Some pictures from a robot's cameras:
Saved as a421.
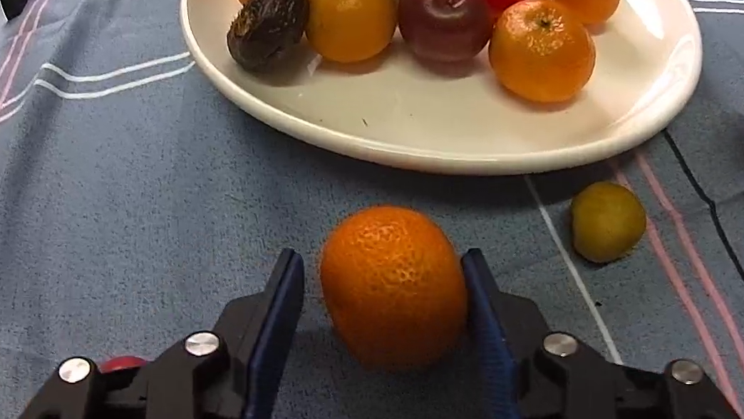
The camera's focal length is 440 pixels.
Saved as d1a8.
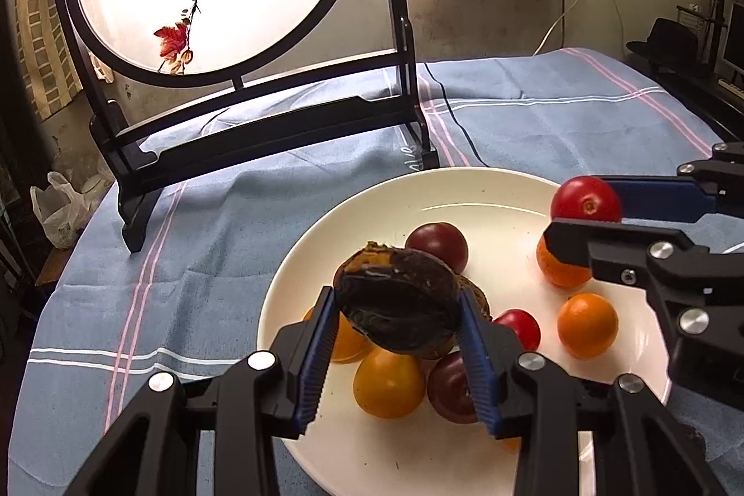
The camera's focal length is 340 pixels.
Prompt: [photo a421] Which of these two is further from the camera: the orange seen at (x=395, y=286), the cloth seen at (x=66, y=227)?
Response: cloth

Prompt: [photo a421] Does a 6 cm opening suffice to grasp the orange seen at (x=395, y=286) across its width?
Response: Yes.

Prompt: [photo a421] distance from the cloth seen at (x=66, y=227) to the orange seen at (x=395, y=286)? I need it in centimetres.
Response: 13.7

